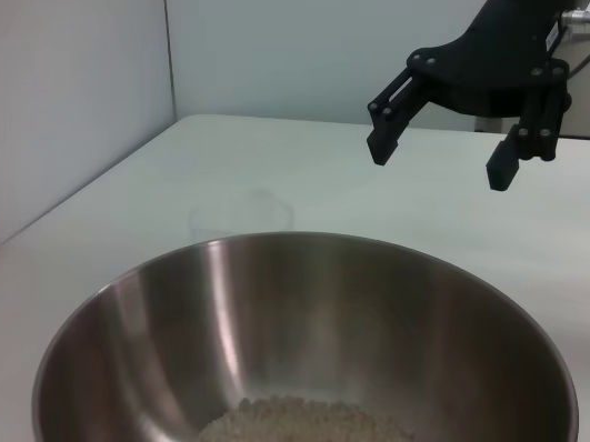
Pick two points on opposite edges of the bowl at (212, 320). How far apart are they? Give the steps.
Physical span ≈ 21.9 cm
Edges: (54, 337), (548, 337)
Apparent span = 548 - 54 = 494 px
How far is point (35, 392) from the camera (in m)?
0.28
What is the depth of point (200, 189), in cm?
69.4
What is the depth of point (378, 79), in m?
0.86
